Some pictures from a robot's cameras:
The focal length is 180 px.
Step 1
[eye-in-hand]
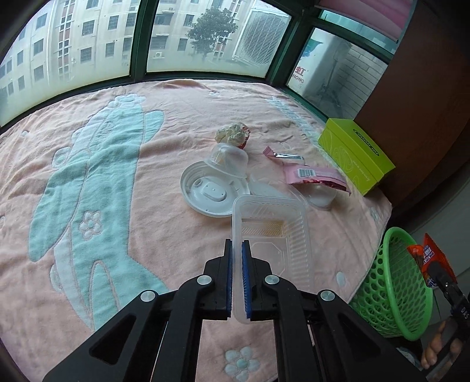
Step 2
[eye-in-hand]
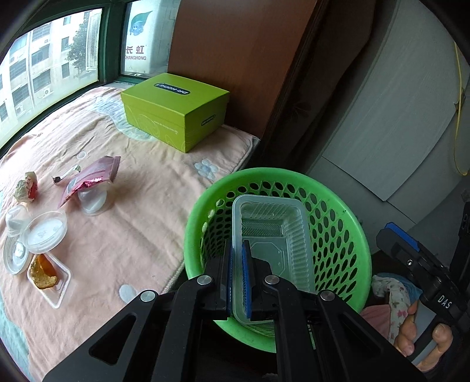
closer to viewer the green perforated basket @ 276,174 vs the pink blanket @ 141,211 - the pink blanket
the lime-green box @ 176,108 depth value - 26.5 centimeters
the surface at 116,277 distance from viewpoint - 17.3 centimeters
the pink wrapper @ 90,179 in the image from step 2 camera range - 19.1 centimeters
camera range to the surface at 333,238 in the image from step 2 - 28.8 centimeters
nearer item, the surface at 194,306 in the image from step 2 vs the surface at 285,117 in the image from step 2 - the surface at 194,306 in the image from step 2
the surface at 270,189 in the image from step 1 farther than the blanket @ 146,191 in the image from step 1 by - 5.8 centimeters
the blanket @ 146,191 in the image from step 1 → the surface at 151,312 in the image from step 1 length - 19.8 centimeters
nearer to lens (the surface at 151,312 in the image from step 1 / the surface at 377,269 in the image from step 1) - the surface at 151,312 in the image from step 1
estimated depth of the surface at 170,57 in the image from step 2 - 33.2 centimeters
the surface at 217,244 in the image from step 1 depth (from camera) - 20.9 centimeters
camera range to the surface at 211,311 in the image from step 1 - 6.3 centimeters
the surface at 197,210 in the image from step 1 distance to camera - 21.6 centimeters
